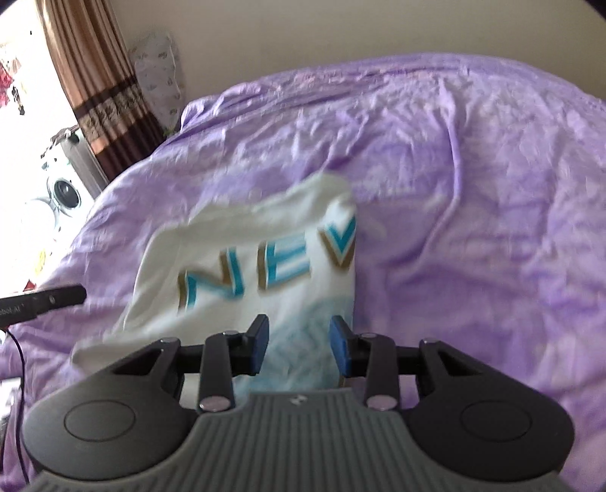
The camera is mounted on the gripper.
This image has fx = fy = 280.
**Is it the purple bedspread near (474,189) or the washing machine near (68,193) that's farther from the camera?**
The washing machine.

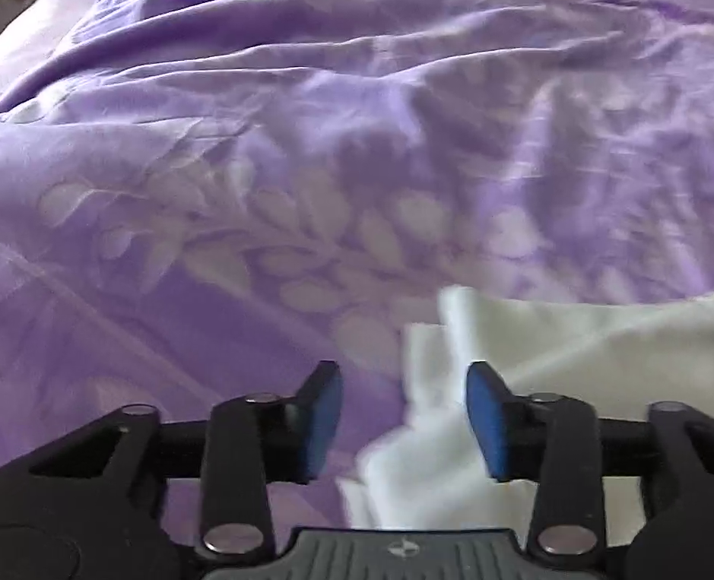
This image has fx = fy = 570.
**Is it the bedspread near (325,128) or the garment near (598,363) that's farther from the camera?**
The bedspread.

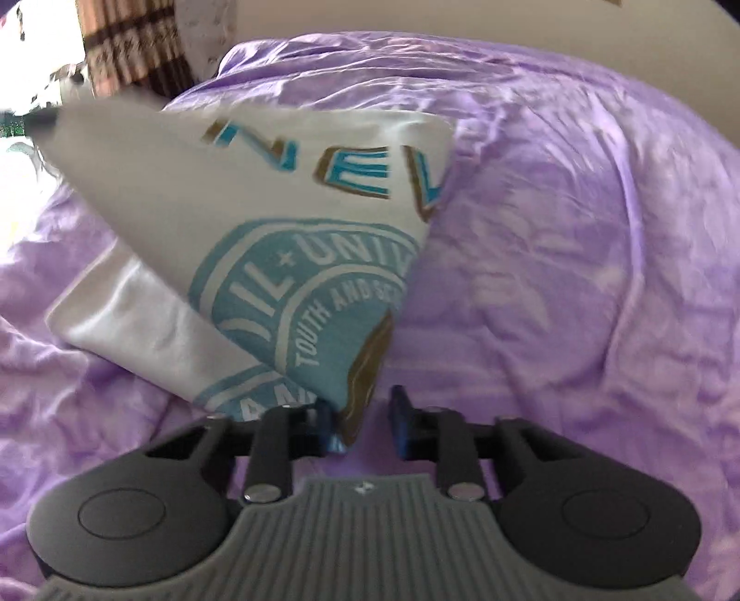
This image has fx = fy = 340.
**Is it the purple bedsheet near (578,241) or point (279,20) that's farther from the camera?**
Point (279,20).

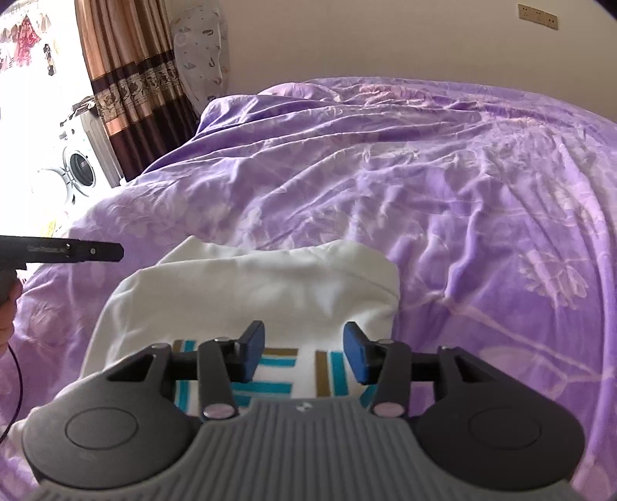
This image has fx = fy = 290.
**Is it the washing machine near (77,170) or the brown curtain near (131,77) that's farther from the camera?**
The washing machine.

